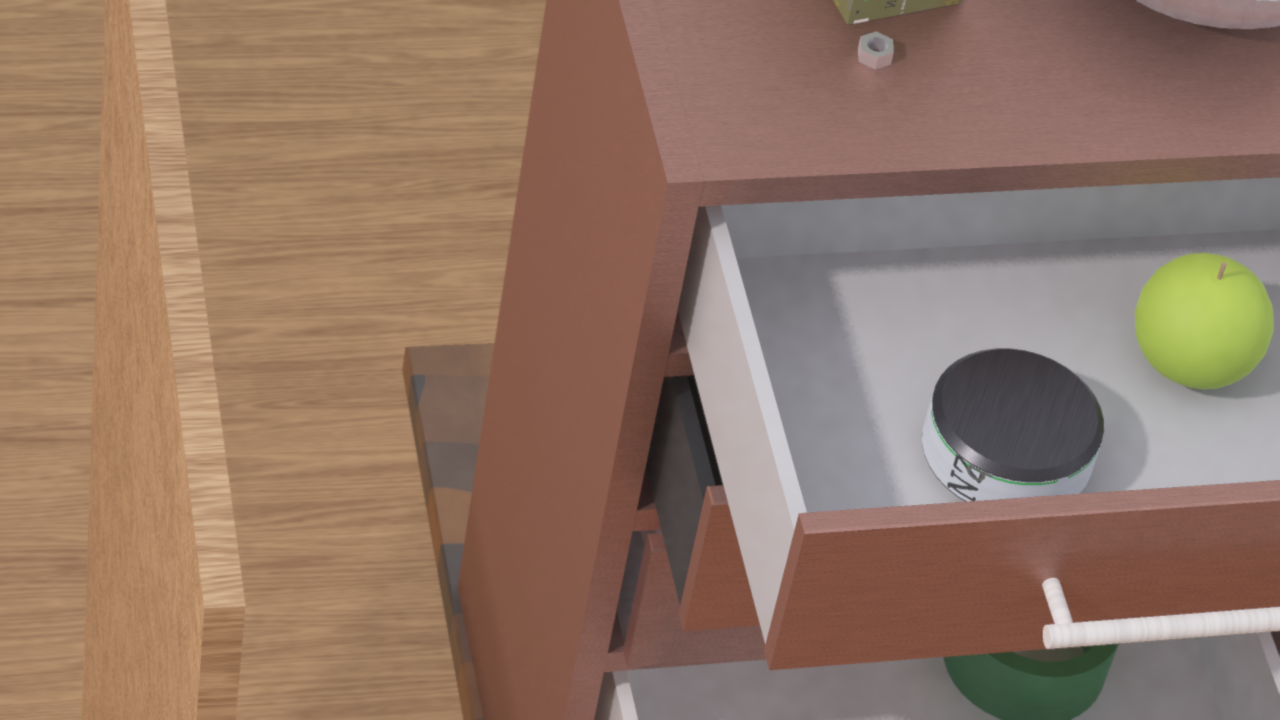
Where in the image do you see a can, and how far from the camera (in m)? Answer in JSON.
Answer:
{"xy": [1011, 427], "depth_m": 1.820}

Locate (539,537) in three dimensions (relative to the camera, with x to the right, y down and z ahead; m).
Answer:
(-0.057, 0.100, 2.135)

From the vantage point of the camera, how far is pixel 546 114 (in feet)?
6.717

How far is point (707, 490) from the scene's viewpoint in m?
1.847

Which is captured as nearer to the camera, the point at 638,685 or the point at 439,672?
the point at 638,685

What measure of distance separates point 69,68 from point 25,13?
9.4 centimetres

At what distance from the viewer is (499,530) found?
225.5 cm

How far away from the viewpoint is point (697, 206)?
1795mm

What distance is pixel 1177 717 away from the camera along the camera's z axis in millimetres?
2232

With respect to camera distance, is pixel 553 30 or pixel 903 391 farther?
pixel 553 30

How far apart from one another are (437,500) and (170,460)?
0.496 meters

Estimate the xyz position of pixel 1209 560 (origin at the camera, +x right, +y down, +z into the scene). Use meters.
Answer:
(0.264, 0.093, 1.749)

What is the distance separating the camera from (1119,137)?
1840 millimetres

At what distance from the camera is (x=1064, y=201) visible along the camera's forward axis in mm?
1935

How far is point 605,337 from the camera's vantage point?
1.933 metres

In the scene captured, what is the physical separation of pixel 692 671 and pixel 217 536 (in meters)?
0.433

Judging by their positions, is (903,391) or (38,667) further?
(38,667)

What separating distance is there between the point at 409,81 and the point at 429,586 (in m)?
0.679
